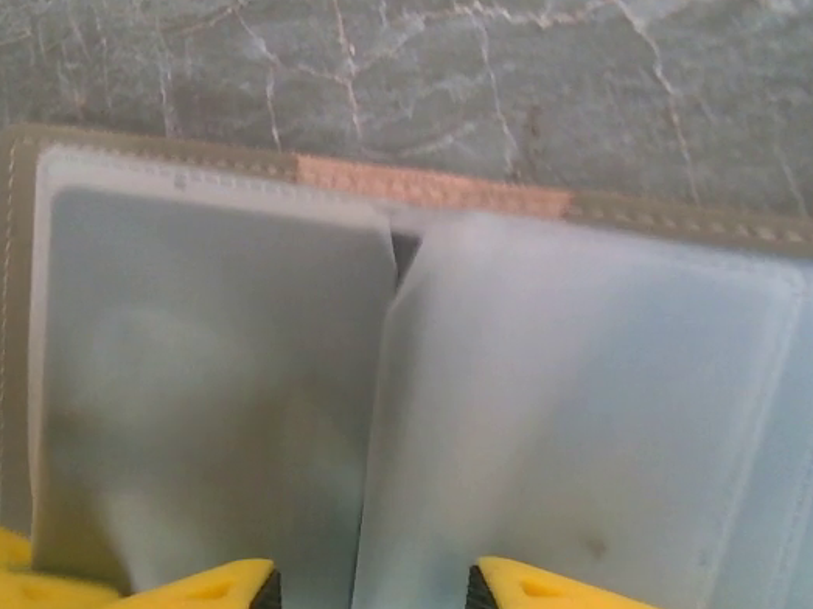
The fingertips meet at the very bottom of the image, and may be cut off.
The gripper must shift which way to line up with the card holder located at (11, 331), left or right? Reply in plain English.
From the hand's current position, the card holder located at (11, 331) is to the left.
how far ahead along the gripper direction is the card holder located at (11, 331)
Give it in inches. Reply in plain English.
The gripper's remaining advance to be level with the card holder located at (11, 331) is 1.8 inches.
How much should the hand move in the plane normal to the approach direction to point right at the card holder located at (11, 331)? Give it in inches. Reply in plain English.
The in-plane displacement from the gripper axis to the card holder located at (11, 331) amounts to 3.0 inches left and 0.9 inches up.
